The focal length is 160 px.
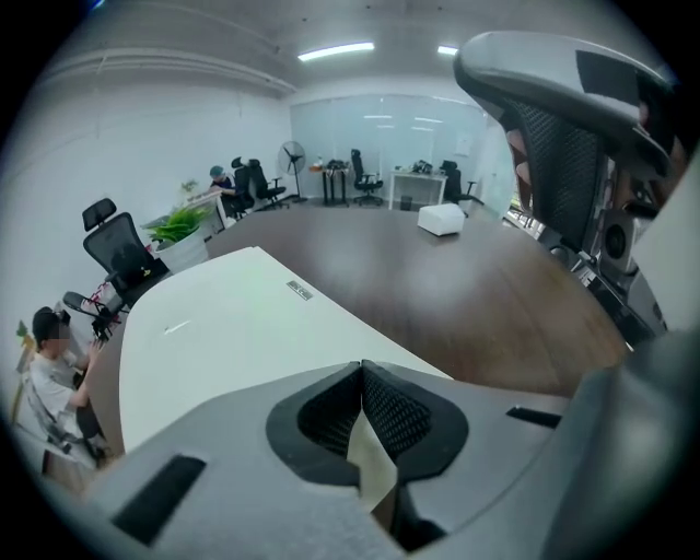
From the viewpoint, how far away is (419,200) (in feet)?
11.468

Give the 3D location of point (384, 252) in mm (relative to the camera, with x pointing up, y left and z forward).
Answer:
(65, -65, 372)

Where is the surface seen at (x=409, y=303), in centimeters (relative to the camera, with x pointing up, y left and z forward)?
(-3.6, -8.3, 25.0)

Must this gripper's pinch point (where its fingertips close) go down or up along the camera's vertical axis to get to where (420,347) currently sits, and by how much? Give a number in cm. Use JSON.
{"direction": "down", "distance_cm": 3.1}

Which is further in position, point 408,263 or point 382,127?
point 382,127

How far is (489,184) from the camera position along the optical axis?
9.195 ft

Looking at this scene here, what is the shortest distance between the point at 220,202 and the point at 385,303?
2.728 m

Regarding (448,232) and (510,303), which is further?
(448,232)

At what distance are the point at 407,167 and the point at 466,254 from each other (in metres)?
3.183

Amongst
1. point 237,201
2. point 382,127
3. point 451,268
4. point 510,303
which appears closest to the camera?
point 510,303

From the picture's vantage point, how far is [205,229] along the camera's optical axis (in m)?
2.036

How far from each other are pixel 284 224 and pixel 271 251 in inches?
7.35

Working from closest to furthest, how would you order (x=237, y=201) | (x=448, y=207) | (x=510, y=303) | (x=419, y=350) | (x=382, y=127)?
(x=419, y=350) < (x=510, y=303) < (x=448, y=207) < (x=237, y=201) < (x=382, y=127)

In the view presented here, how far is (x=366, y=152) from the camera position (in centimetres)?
310.3

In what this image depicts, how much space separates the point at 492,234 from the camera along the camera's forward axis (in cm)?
46.4

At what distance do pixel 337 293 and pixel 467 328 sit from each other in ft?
0.681

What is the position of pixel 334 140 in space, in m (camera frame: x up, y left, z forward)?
(3.114, 0.491, 3.018)

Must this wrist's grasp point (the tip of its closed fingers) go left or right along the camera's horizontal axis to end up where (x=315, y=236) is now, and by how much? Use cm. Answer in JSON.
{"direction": "left", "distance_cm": 12.2}

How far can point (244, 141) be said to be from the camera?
219.0cm

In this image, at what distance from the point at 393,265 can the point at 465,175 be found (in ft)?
13.683

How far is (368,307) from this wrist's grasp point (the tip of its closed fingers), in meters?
0.139

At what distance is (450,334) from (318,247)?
0.331 meters

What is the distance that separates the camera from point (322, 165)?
9.631 feet

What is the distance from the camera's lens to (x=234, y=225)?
58.0 centimetres

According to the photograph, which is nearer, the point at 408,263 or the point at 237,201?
the point at 408,263

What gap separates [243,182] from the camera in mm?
2197

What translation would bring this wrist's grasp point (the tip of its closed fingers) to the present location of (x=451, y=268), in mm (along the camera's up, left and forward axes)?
(78, -191, 209)
